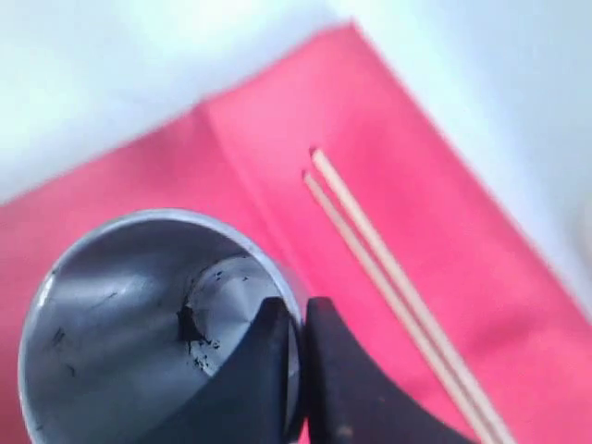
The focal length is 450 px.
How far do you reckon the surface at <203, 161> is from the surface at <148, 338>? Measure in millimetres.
The distance is about 152 millimeters.
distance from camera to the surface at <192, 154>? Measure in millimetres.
286 millimeters or so.
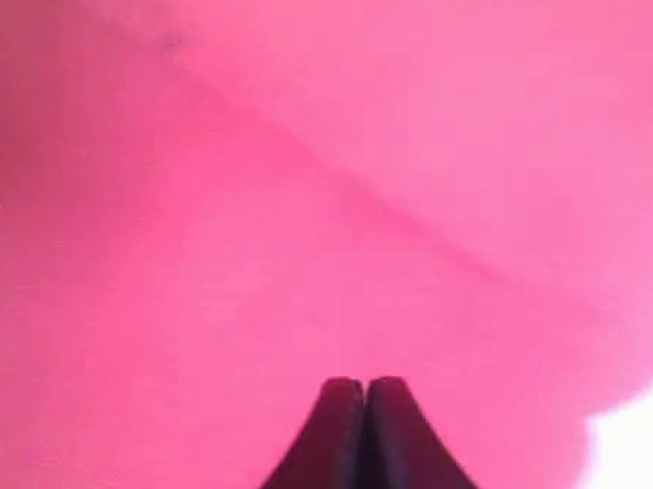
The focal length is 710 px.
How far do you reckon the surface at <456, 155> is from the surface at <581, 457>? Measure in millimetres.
The distance is about 90 millimeters.
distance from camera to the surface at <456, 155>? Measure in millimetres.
156 millimeters or so.
